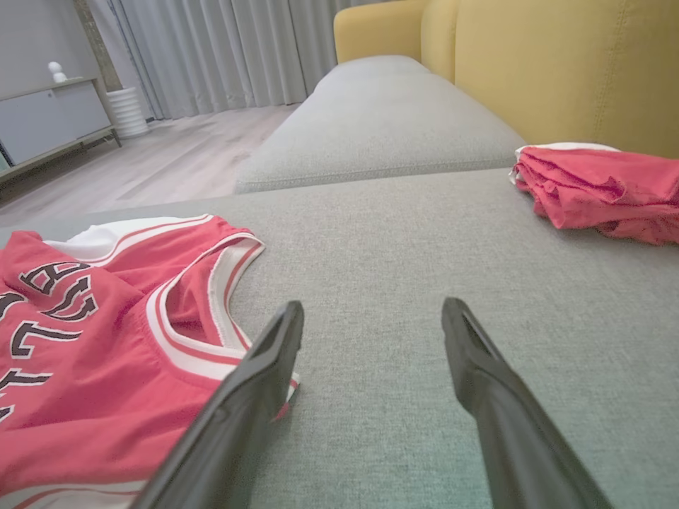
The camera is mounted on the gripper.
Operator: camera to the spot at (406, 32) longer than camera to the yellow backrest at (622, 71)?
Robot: Yes.
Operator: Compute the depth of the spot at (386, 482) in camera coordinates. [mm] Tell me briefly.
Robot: The range from the camera to the spot at (386, 482) is 137 mm.
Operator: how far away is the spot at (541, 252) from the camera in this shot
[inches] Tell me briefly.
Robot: The camera is separated from the spot at (541, 252) by 9.6 in.
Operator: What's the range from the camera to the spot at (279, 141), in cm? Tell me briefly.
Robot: The z-distance from the camera to the spot at (279, 141) is 75.4 cm.
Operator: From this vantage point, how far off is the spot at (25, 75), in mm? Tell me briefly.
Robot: Seen from the camera, the spot at (25, 75) lies at a depth of 2396 mm.
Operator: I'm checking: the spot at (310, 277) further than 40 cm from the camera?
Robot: No.
